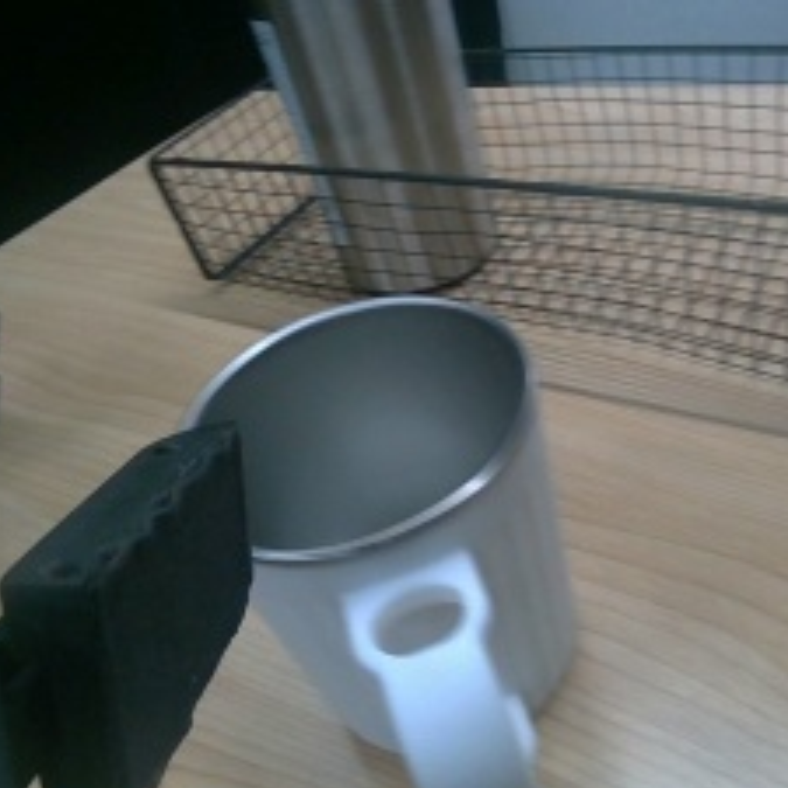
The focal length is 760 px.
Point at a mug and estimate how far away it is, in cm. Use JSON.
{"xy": [376, 401], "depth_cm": 22.2}
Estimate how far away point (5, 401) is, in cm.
40.8
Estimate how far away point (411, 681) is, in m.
0.137
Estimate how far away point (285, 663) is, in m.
0.249
